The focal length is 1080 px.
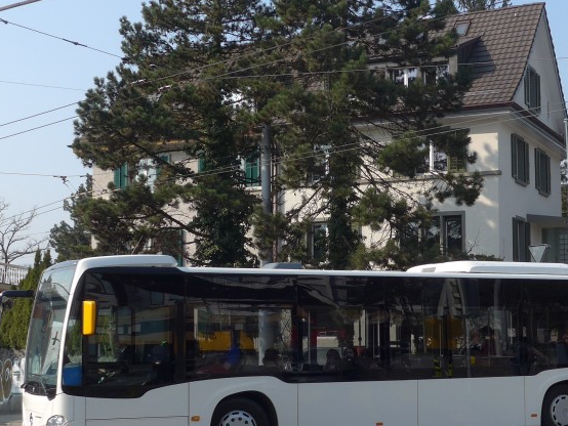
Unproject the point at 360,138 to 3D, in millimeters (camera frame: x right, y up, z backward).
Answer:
(2320, 2254, -32708)

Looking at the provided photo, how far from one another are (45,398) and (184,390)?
1915 mm

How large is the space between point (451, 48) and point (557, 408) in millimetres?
15844

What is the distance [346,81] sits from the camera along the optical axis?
99.7 feet

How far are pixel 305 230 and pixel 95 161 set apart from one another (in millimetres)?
7160

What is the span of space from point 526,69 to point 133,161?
1641cm

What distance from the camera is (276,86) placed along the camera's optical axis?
31.5 metres

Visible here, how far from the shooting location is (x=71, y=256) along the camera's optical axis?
43327 millimetres

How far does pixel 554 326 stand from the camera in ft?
60.7

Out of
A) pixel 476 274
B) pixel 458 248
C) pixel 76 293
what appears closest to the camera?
pixel 76 293

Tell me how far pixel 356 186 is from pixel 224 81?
17.2ft

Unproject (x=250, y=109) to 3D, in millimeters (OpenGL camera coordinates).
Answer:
(-1034, 3234, -33590)

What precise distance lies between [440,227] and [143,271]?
2407cm

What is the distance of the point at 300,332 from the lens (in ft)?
53.0

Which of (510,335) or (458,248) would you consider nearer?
(510,335)

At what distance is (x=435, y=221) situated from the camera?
34324 mm

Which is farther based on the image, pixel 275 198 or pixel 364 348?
pixel 275 198

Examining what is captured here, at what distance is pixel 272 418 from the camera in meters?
15.9

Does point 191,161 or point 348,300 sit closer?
point 348,300

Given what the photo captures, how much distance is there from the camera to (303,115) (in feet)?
100

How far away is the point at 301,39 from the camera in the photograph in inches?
1229

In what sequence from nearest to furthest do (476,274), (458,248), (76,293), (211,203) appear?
(76,293)
(476,274)
(211,203)
(458,248)

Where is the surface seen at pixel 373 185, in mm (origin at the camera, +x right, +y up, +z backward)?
(2693, 814, -32287)
